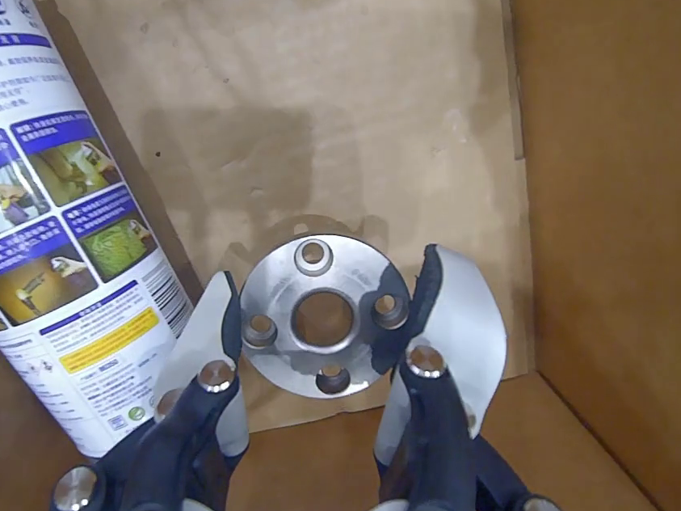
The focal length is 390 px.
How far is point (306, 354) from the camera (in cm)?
12.8
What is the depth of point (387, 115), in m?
0.150
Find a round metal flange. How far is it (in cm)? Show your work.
Location: (325, 361)
Endpoints: (299, 394), (341, 236)
Size in pixels = √((341 − 299)² + (394 − 236)²) = 163 px
Actual size ≈ 5.5 cm
Distance = focal length × actual size ÷ size in pixels = 390 × 5.5 ÷ 163 = 13.2 cm
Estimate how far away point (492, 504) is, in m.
0.073
